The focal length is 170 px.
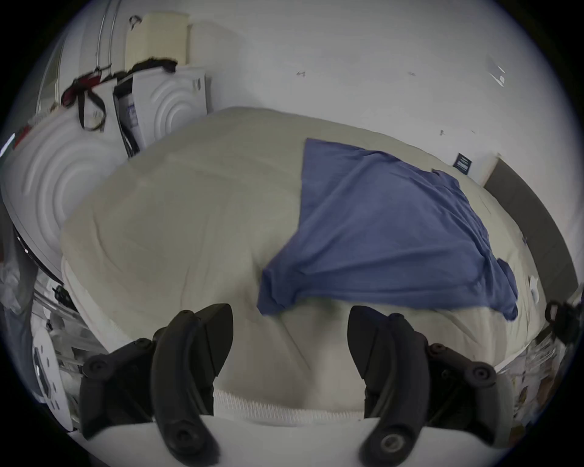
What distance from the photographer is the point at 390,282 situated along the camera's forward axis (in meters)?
0.189

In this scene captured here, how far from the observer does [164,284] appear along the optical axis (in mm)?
162

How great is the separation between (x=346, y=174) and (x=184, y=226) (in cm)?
32.4

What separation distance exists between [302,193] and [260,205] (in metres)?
0.076

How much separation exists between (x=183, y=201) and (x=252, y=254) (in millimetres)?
166

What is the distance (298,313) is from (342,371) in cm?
7.5

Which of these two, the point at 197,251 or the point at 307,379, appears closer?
the point at 307,379

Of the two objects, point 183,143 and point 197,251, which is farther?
point 183,143

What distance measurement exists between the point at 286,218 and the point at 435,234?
277 millimetres

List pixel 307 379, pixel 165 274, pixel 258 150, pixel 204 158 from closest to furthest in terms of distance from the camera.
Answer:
1. pixel 307 379
2. pixel 165 274
3. pixel 204 158
4. pixel 258 150

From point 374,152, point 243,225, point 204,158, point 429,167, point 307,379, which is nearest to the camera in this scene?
point 307,379

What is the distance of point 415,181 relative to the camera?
370 millimetres

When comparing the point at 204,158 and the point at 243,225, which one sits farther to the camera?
the point at 204,158

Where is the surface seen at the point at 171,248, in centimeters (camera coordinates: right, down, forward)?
(-16.2, 1.9, 19.4)

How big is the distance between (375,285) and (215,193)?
279 mm

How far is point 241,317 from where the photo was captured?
0.505 feet

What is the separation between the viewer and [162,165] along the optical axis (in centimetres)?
33.4

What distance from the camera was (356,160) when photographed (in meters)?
0.402

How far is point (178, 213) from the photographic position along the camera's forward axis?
23.4 centimetres

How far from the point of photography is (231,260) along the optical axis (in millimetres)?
195

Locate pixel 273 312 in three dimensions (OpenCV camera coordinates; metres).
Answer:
(-0.019, 0.078, 0.162)

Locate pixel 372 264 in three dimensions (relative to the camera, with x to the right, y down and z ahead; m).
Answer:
(0.103, 0.038, 0.205)

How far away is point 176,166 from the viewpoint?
0.329m
